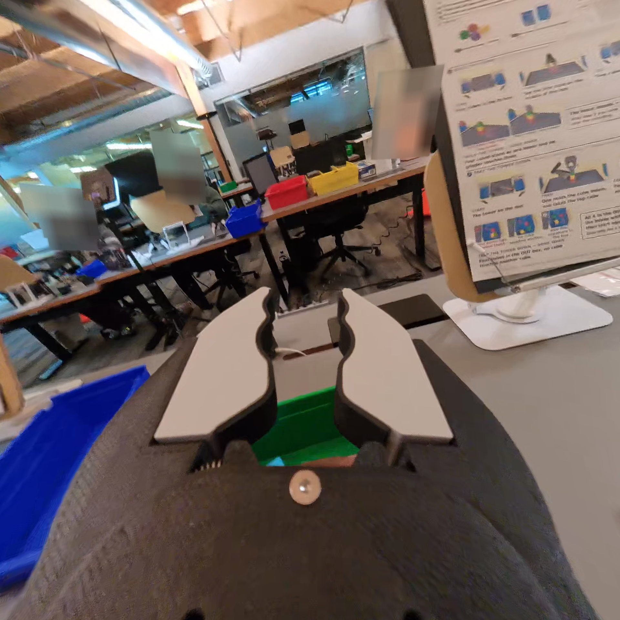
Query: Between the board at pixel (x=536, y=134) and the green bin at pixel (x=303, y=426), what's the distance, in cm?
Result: Somewhere around 51.4 cm.
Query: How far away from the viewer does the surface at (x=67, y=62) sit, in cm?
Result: Its depth is about 406.0 cm.
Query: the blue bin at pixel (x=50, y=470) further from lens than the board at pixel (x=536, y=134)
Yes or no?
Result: yes
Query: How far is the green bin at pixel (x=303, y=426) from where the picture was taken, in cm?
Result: 38.3 cm.
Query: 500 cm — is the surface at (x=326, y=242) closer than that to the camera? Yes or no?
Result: yes
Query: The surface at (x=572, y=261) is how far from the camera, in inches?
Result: Close to 14.1 in.
